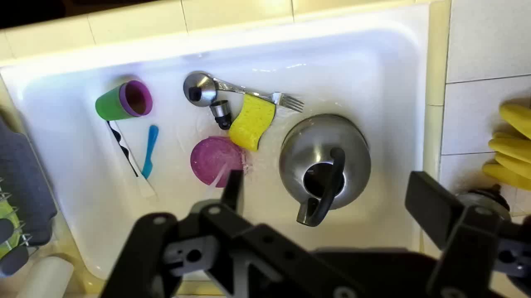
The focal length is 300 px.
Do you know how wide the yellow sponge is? 7.1 cm
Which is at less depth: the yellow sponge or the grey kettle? The grey kettle
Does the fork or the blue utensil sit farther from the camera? The blue utensil
